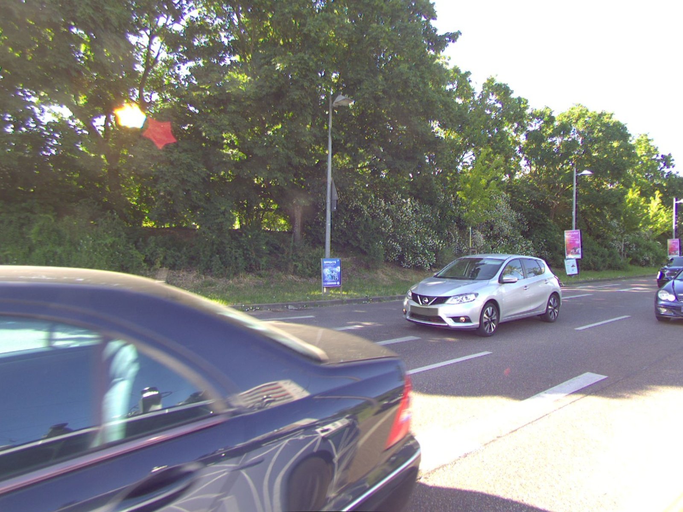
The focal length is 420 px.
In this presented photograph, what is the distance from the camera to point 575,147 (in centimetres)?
2670

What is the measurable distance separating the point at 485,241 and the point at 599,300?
10973 mm

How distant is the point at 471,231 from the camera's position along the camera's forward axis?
22978 millimetres

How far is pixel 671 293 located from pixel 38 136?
19.3m

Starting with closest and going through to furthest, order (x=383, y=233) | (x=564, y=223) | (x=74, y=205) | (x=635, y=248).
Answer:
1. (x=74, y=205)
2. (x=383, y=233)
3. (x=564, y=223)
4. (x=635, y=248)

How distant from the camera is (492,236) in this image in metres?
27.1

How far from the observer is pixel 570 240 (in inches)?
986

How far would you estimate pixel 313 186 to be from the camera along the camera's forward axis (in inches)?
573

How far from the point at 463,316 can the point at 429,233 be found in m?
14.3

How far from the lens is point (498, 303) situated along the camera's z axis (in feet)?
26.8

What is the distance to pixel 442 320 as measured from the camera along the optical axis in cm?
784

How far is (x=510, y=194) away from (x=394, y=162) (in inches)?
549

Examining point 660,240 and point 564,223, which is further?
point 660,240

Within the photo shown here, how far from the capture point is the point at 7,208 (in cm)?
1318

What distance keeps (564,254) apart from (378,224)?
16.1m

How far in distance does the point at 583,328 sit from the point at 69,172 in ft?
52.8

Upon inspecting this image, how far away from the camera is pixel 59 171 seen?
50.9 ft

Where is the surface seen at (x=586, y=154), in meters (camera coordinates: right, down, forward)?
(17.11, -6.85, 29.71)

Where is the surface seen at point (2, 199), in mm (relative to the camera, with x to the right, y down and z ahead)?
(-10841, -1733, 13392)

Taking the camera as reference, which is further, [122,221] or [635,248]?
[635,248]

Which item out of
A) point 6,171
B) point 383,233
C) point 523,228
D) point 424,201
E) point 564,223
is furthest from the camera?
point 564,223

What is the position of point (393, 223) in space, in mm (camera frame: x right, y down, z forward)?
(2564, -1549, 20880)

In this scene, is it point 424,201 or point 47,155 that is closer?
point 47,155
